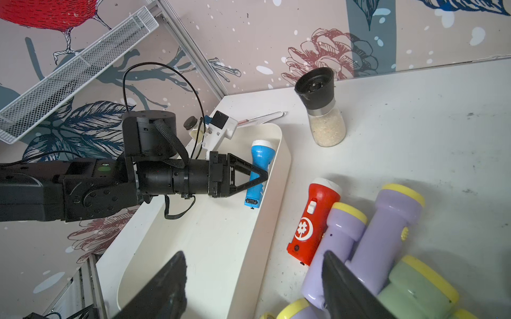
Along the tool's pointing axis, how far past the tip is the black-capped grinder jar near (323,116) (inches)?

Looks like 9.9 in.

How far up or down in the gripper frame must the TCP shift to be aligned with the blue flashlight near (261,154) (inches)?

It's 2.1 in down.

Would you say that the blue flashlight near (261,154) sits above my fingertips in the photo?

Yes.

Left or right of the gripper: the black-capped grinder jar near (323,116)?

Right for the black-capped grinder jar near (323,116).

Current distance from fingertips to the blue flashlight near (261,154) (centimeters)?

I estimate 24.0 cm.

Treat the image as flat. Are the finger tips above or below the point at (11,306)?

The finger tips appear above the point at (11,306) in the image.

